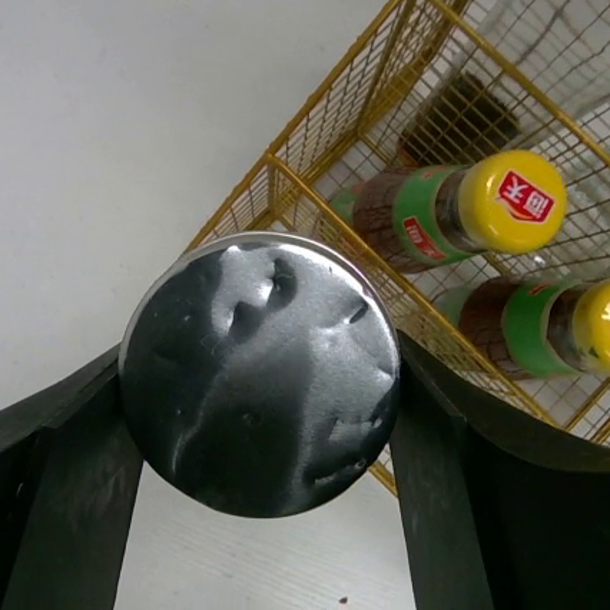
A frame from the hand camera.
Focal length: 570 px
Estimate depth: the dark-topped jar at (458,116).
26.2 cm
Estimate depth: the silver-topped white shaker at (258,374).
11.3 cm
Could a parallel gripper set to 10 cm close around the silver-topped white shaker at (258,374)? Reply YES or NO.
YES
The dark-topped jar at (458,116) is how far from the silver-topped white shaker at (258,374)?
19.5 cm
